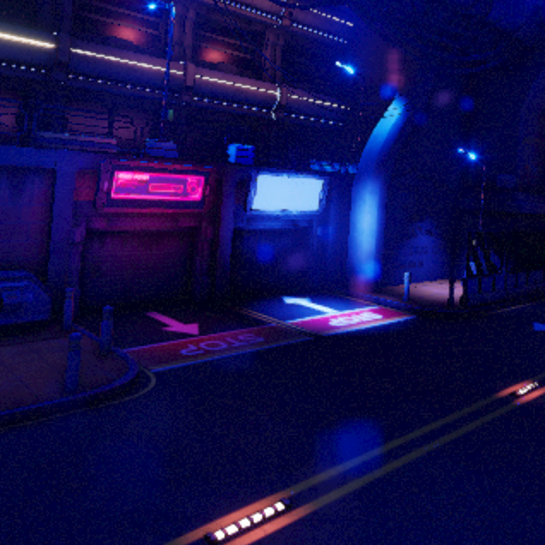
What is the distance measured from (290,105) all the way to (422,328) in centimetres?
1455

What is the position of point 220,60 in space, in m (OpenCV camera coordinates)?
(-2.46, -10.19, 25.83)

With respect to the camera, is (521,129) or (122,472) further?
(521,129)

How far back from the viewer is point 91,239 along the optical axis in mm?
18463

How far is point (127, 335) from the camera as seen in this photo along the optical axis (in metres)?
16.4

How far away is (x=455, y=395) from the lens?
12.2 m

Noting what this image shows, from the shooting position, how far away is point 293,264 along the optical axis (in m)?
23.4

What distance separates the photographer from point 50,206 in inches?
668

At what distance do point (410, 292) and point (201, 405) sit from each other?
12890 millimetres

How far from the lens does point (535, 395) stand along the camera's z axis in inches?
480

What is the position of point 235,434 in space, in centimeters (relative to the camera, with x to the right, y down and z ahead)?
(-50, 268, 1051)

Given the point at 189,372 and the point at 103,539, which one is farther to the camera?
the point at 189,372

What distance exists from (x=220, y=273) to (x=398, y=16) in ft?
36.5

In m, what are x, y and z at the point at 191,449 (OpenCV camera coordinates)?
(-1.17, 2.73, 10.00)

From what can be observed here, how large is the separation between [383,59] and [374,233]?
1115 centimetres

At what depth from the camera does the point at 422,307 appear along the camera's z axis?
64.7 feet

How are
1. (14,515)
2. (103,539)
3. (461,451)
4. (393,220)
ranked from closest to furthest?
(103,539)
(14,515)
(461,451)
(393,220)

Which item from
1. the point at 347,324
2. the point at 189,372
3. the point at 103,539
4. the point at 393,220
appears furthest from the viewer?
the point at 393,220

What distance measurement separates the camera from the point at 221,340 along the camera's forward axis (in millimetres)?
16058

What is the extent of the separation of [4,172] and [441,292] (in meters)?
16.0

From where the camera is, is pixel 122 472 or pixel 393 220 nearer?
pixel 122 472

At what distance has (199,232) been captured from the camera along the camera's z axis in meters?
20.2

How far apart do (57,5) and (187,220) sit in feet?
32.4
